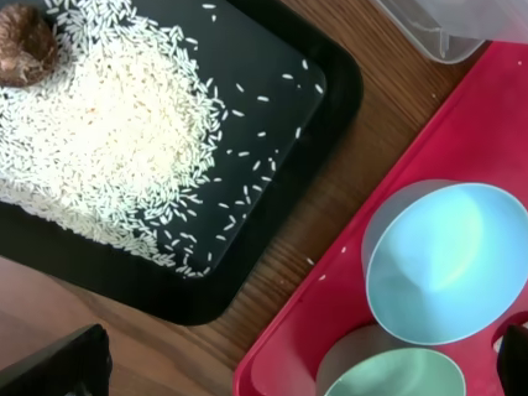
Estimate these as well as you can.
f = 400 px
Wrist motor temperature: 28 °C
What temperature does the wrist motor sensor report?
28 °C
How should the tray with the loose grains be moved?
Keep it level and move it slowly so the grains don't spill.
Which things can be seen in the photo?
Black tray, white grains, brown lump, red tray, blue cup, green cup, clear plastic container
For the fingers to point straight at the black tray at (281, 53), how much horizontal and vertical travel is needed? Don't use digits.
Left two centimetres / up five centimetres.
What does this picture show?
A black tray of scattered white rice-like grains with a brown lump sits on a wooden surface beside a red tray holding light blue and pale green cups.
Where does the brown nut scrap at (16, 47) lie vertically with respect to the gripper's line of approach, according to the wrist camera? Don't use digits.
Up six centimetres.
How far do the fingertips need to slide left or right to match up with the brown nut scrap at (16, 47)? Don't use digits.
Left thirteen centimetres.
